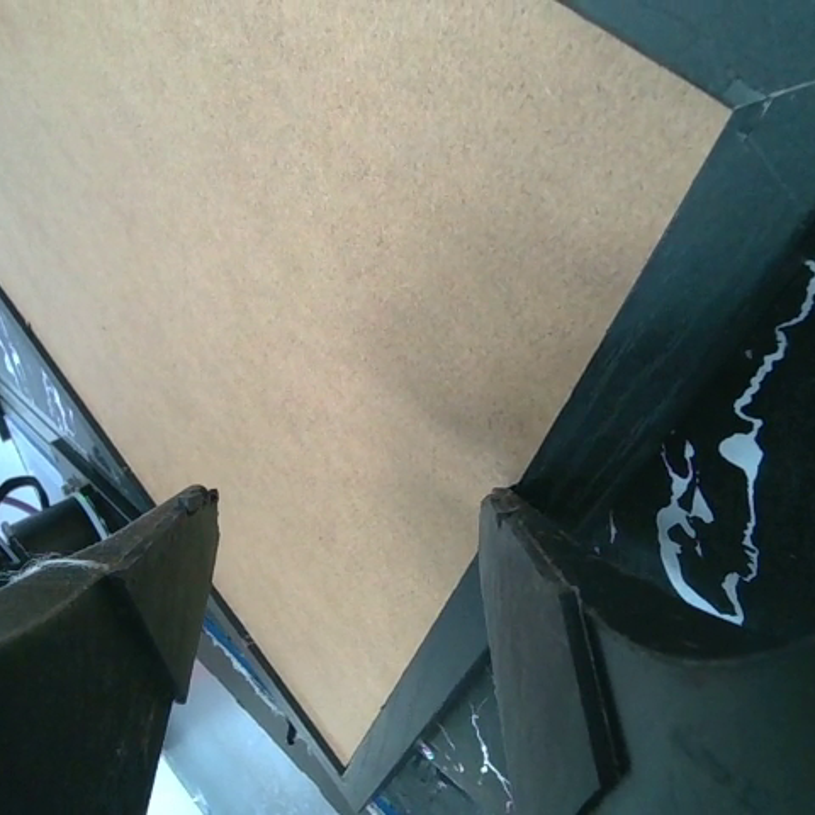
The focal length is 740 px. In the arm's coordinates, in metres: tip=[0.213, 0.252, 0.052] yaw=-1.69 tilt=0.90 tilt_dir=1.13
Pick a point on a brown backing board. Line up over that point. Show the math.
Brown backing board: pixel (318, 204)
Spot straight below the gripper: (461, 436)
Error right in the image ≈ -0.048 m
Error up in the image ≈ 0.042 m
Image right, in the arm's axes = (cos(yaw), sin(yaw)) = (cos(-1.69), sin(-1.69)) = (-0.119, -0.993)
Image up, in the arm's axes = (-sin(yaw), cos(yaw)) = (0.993, -0.119)
Move = error right × image right + error up × image up = -0.048 × (-0.119, -0.993) + 0.042 × (0.993, -0.119) = (0.047, 0.043) m
Goal = tip + move = (0.213, 0.252) + (0.047, 0.043) = (0.260, 0.295) m
Distance to move = √(0.047² + 0.043²) = 0.064 m
Lined up before the move (within 0.02 m)? 0.064 ≥ 0.02, so no
